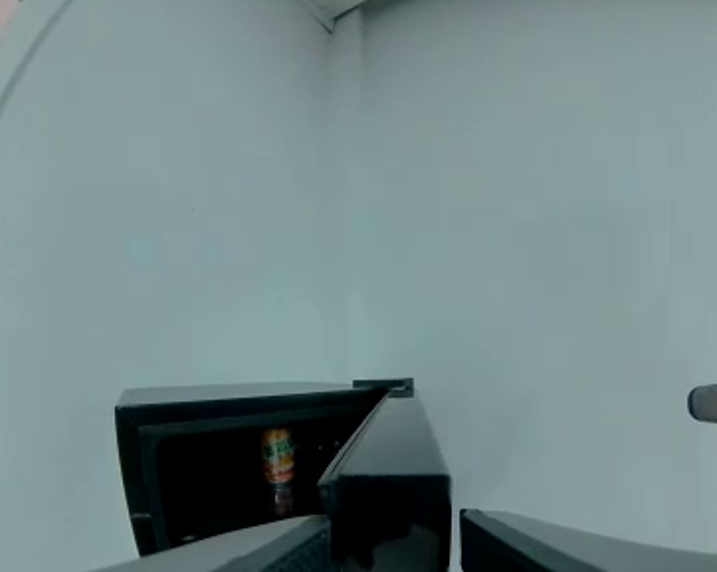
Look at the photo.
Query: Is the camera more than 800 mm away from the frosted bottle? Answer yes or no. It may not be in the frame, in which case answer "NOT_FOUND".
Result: NOT_FOUND
Query: please estimate depth for pixel (432, 382)
Use millimeters.
Result: Roughly 769 mm.
Query: Point to a drink can. It may not be in the frame, in which case answer "NOT_FOUND".
Result: (276, 462)
